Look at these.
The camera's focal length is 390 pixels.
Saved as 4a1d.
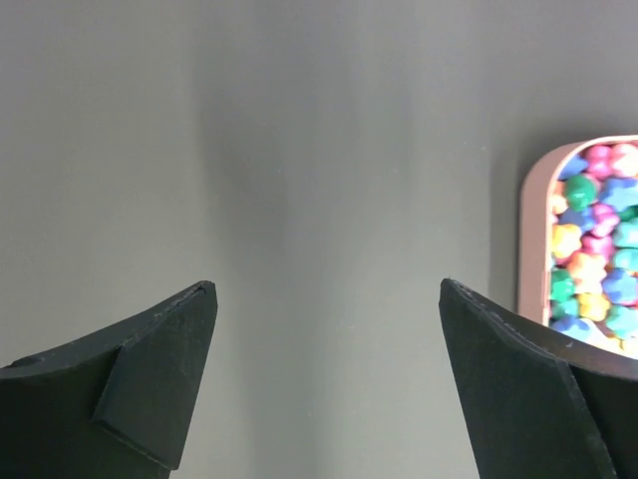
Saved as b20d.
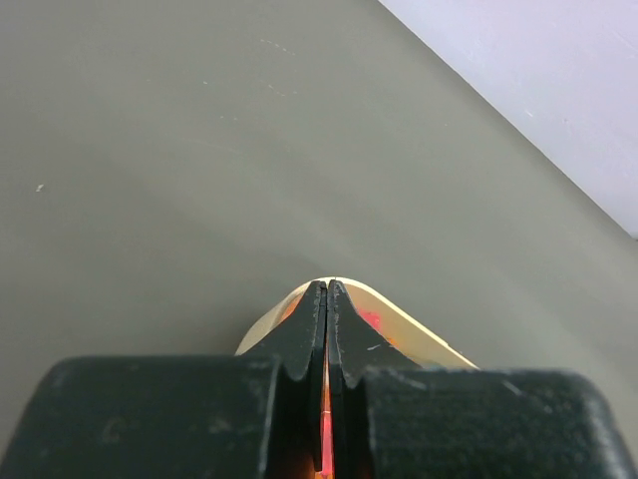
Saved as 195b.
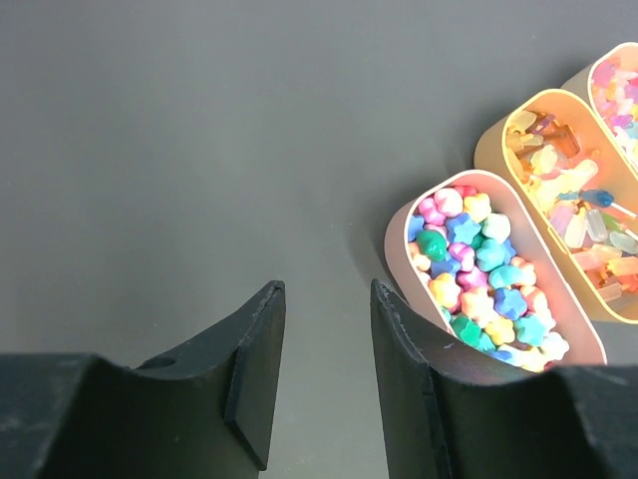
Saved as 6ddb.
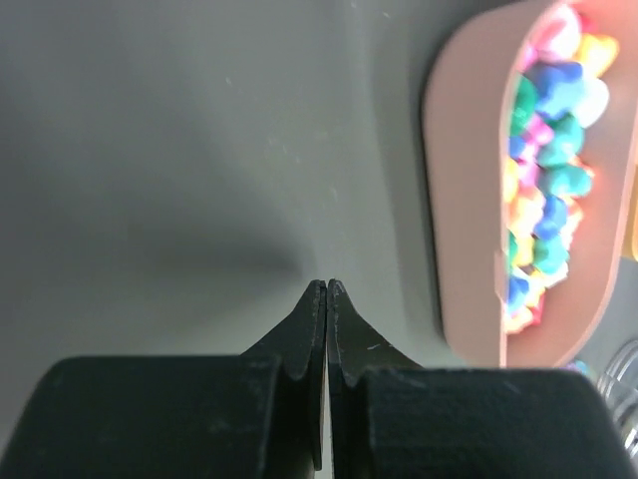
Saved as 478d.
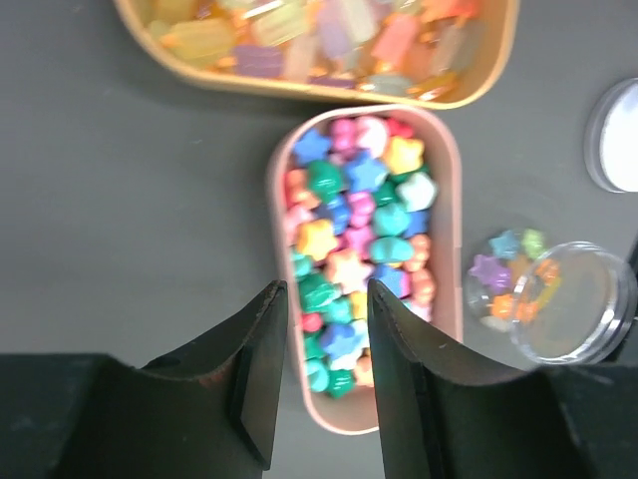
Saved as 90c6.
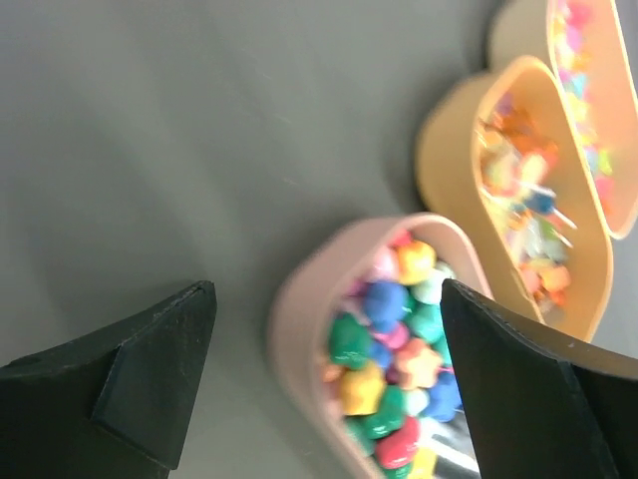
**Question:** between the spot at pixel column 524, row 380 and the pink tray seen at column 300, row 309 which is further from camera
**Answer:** pink tray seen at column 300, row 309

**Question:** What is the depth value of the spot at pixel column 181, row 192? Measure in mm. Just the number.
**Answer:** 148

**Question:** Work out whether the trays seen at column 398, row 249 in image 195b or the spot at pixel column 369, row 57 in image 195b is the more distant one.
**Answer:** spot at pixel column 369, row 57 in image 195b

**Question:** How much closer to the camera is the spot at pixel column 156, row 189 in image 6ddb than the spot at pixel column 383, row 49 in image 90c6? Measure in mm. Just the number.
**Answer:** 85

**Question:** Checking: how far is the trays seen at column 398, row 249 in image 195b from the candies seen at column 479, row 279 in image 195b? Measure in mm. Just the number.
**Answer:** 70

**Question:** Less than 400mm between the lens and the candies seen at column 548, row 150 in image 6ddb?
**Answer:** yes

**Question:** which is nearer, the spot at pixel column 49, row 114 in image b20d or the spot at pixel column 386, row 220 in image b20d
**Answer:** spot at pixel column 49, row 114 in image b20d

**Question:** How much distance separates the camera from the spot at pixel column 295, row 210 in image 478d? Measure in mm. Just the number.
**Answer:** 215

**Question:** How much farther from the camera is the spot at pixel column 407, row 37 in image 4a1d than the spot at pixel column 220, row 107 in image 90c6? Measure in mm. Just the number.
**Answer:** 111

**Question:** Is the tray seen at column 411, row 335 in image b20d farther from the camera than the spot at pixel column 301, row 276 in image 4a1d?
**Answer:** no

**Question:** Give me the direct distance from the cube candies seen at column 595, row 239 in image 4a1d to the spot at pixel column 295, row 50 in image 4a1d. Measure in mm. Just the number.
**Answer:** 246

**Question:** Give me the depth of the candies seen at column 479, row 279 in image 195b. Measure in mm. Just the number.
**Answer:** 284

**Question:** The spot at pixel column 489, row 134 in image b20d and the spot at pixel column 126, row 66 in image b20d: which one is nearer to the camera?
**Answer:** spot at pixel column 126, row 66 in image b20d

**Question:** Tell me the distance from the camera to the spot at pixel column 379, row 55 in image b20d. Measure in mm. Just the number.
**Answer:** 372

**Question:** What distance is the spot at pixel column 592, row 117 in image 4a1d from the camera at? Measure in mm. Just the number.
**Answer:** 271

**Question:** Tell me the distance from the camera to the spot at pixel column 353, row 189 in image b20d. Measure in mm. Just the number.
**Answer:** 263

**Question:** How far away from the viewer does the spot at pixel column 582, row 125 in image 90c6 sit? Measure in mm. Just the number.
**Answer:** 312

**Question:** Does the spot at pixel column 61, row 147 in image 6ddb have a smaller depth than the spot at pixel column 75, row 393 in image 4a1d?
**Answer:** no

